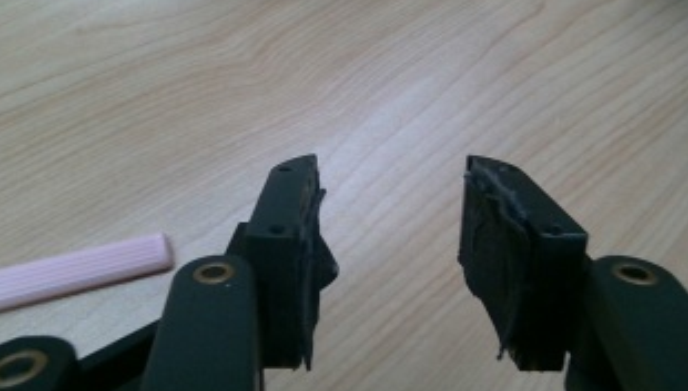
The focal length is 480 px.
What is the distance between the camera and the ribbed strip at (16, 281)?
Roughly 15.5cm.

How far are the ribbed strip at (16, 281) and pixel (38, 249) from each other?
Roughly 1.1cm.

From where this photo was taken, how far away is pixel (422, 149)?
Roughly 19.5cm.

